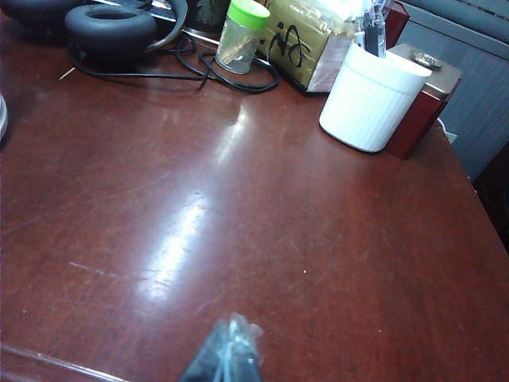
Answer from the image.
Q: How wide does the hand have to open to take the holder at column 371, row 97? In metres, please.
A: 0.09 m
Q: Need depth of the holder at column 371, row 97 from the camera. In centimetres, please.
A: 38 cm
